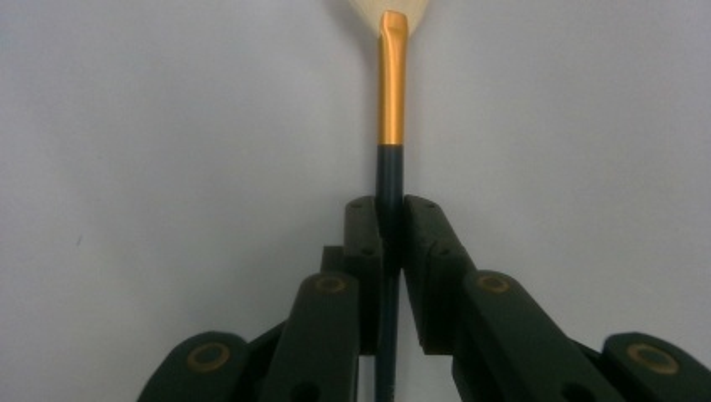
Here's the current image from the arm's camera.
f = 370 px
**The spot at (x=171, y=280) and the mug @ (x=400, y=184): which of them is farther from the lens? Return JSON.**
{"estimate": null}

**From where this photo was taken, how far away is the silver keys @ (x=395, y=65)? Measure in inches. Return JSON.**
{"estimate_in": null}

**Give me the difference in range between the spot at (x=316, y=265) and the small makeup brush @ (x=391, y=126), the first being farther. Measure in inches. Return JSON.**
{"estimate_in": 1.0}

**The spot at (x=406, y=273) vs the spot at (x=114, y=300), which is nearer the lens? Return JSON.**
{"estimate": "spot at (x=406, y=273)"}

